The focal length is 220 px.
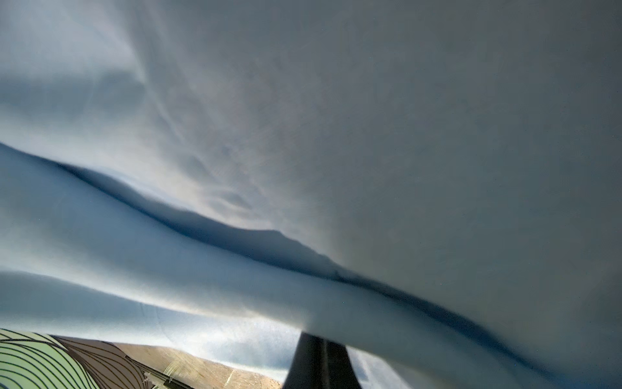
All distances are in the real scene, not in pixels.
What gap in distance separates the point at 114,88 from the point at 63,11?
1.9 cm

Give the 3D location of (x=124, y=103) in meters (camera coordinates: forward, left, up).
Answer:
(0.063, 0.056, 0.024)

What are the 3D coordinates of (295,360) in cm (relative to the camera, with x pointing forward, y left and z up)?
(6.5, 0.7, -4.7)

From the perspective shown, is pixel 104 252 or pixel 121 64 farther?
pixel 104 252

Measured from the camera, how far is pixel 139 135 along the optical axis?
65 millimetres

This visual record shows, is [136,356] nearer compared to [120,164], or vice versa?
[120,164]

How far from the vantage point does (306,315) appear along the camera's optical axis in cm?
7.9

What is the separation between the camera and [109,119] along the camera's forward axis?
65 millimetres

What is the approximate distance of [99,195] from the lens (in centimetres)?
8.6

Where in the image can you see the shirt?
[303,135]

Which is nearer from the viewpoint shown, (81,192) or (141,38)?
(141,38)

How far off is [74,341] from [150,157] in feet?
2.63

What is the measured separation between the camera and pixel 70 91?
0.218ft

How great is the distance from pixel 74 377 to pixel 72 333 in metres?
0.70

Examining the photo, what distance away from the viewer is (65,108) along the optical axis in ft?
0.23

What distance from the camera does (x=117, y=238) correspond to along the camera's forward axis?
8.3cm

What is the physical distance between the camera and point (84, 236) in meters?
0.08
